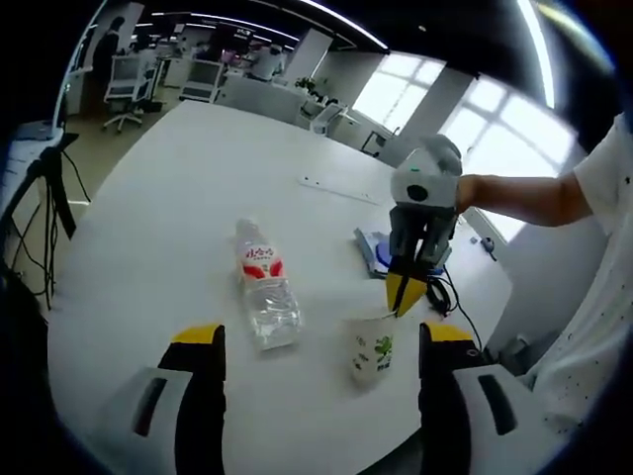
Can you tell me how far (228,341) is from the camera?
189 millimetres

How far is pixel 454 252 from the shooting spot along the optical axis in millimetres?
769

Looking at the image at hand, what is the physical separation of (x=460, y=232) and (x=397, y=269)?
1.235 metres

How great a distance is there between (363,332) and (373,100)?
180.52 inches

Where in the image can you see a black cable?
(447, 298)

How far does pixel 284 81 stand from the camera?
3.399 meters

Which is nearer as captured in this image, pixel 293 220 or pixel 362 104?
pixel 293 220

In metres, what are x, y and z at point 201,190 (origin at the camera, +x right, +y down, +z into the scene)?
(-0.222, -0.082, 0.330)

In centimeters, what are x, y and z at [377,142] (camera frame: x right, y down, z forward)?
(87.0, -145.6, 298.6)

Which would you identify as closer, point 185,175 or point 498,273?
point 185,175

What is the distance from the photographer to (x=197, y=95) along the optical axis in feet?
5.535

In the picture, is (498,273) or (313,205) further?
(498,273)

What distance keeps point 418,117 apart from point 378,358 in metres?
3.505

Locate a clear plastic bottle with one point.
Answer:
(264, 287)

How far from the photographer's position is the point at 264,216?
1.205 feet

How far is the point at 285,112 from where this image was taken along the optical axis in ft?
3.284

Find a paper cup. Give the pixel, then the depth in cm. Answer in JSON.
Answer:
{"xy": [372, 348], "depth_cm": 19.6}

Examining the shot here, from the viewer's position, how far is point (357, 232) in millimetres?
430

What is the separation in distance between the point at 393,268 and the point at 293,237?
19.2cm

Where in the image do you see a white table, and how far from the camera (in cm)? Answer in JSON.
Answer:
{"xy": [178, 198], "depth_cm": 28.8}

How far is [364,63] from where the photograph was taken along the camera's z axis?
3.739 metres
